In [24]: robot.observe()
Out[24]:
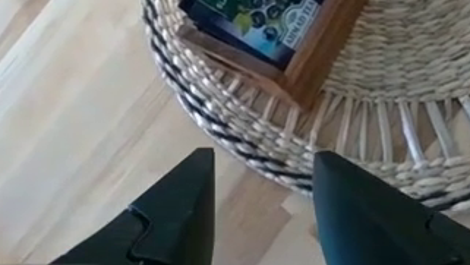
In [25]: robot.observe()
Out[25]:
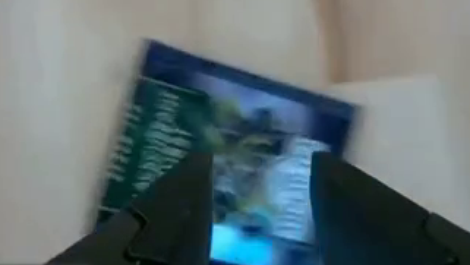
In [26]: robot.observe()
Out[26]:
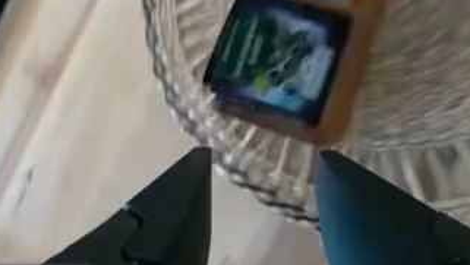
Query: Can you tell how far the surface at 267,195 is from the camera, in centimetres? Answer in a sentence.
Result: It's about 34.9 cm away.
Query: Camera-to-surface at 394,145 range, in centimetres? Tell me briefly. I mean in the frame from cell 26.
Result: Around 31.3 cm.
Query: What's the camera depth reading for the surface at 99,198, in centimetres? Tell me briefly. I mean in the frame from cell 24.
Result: 34.8 cm from the camera.
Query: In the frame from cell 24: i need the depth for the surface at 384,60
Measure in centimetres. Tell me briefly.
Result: Somewhere near 29.4 cm.
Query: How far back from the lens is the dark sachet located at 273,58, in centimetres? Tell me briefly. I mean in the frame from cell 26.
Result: Maybe 28.5 cm.
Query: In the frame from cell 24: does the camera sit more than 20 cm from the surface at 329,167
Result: no
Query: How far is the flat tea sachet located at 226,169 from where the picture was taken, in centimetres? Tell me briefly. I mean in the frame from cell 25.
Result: Somewhere near 15.0 cm.
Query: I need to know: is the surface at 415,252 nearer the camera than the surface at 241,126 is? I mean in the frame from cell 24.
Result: yes
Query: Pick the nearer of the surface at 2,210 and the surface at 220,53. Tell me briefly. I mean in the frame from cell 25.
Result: The surface at 2,210, by the look of it.
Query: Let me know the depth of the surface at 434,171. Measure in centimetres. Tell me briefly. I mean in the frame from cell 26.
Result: Approximately 30.5 cm.
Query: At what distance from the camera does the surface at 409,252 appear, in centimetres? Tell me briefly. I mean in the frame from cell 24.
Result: Looks like 6.6 cm.
